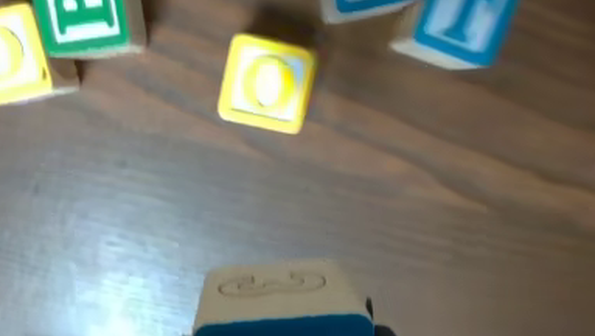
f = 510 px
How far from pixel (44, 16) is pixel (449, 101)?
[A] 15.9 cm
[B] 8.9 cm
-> A
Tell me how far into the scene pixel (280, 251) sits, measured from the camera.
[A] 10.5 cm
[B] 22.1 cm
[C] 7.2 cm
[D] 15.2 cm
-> B
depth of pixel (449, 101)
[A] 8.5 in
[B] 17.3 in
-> A
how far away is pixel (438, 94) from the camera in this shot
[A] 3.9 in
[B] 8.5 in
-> B
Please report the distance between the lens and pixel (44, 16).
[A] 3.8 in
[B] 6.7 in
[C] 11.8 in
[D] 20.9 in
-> B
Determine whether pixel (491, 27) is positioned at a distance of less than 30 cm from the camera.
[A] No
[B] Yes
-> B
